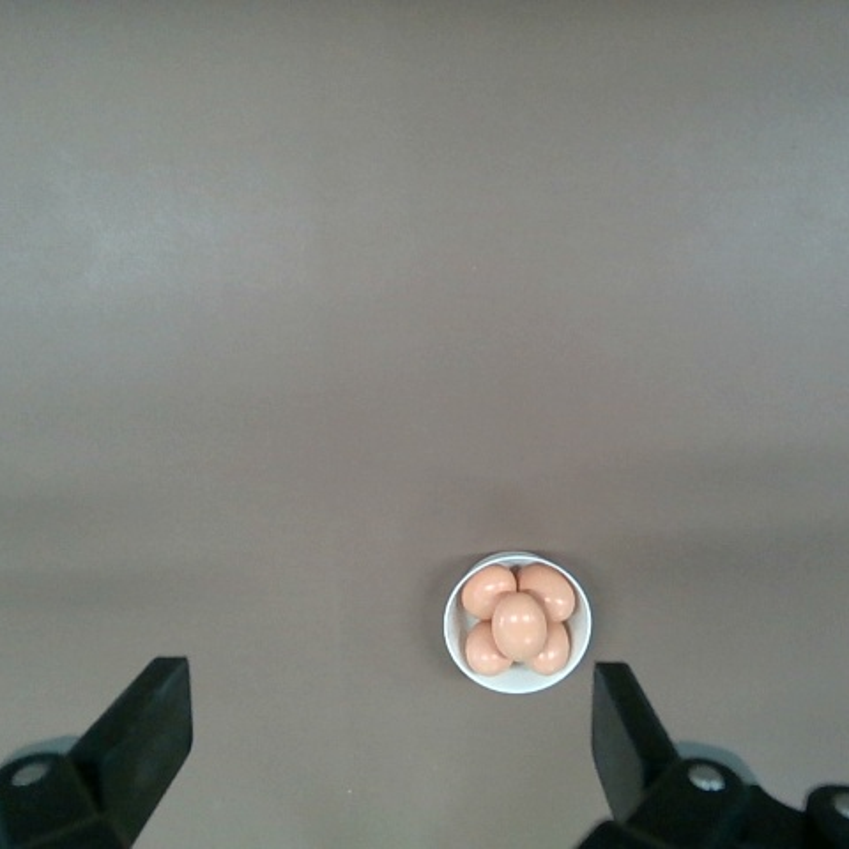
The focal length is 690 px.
Prompt: If the gripper has to avoid the white bowl at column 519, row 680, which way should it move vertically in the image, up or down?
Response: up

Prompt: Does the orange-brown egg at column 487, row 584 fall inside a 77 centimeters radius around the gripper's fingertips?
Response: yes

Prompt: Which lateral direction decreases the gripper's distance from the white bowl at column 519, row 680?
Response: right

